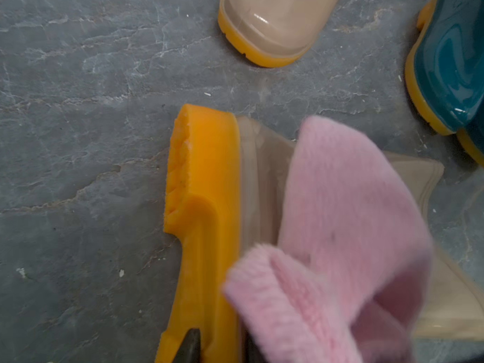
In this image, the sole at (419, 101) sits on the gripper's right.
The gripper's remaining advance to be level with the beige rubber boot at (272, 22) is 7 inches.
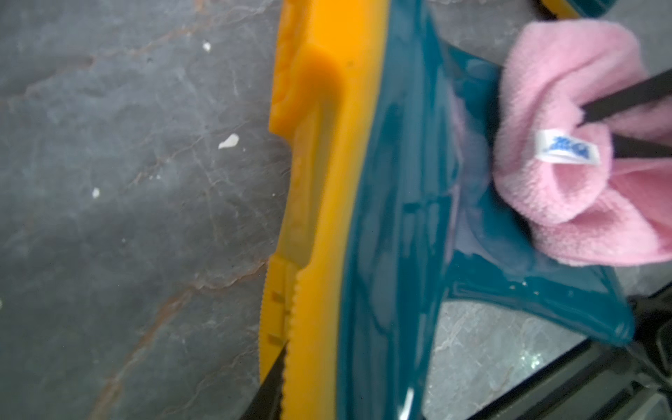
In this image, the cloth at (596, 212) sits on the gripper's right.
The gripper's remaining advance to be level with the cloth is 2 inches.
